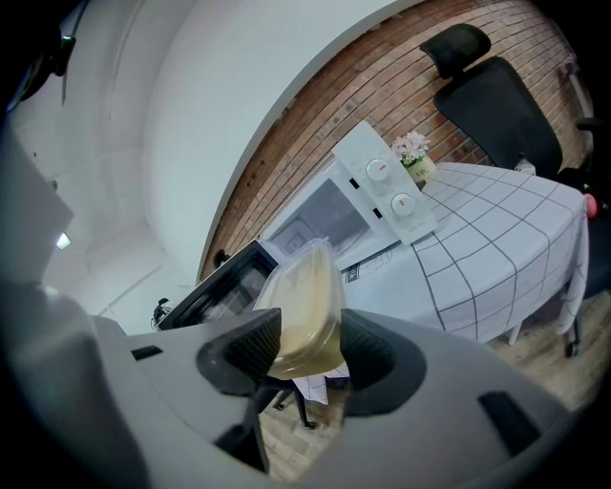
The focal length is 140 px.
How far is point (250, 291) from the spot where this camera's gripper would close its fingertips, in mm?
328

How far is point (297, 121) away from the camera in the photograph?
0.616m

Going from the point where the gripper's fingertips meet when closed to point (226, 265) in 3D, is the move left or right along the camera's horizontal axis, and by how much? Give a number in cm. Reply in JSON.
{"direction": "left", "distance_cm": 21.2}

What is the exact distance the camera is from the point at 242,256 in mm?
390

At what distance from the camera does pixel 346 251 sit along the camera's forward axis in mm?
377

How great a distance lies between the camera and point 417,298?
0.585 ft

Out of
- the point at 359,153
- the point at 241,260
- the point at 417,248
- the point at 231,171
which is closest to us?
the point at 359,153

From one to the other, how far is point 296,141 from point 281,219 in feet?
1.800

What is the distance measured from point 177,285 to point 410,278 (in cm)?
333.3

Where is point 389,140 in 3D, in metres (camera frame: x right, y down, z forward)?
(0.363, -0.449, 0.518)

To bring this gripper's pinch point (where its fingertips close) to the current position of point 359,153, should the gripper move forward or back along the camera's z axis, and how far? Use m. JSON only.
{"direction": "forward", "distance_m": 0.112}

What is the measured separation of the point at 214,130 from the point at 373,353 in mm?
1094

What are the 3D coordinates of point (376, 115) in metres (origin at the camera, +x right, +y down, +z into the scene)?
(0.301, -0.562, 0.483)

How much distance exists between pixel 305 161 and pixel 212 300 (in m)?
0.735

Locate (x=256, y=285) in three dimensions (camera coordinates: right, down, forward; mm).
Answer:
(-154, 129, 398)

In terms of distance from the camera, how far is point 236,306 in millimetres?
338

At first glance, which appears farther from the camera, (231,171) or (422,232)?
(231,171)

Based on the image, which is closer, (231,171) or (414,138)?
(414,138)

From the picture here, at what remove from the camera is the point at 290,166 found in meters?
0.752

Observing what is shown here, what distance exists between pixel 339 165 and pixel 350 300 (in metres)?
0.288

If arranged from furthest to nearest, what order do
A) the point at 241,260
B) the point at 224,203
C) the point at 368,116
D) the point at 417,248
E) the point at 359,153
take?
the point at 224,203 > the point at 368,116 > the point at 241,260 > the point at 417,248 > the point at 359,153

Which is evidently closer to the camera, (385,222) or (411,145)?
(385,222)

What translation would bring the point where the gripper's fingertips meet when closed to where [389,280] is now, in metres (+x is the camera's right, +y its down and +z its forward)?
(0.166, 0.024, 0.150)

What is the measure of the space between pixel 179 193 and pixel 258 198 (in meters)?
0.891

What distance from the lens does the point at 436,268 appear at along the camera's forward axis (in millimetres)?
185

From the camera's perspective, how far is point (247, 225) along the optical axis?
43.21 inches

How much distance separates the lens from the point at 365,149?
212 millimetres
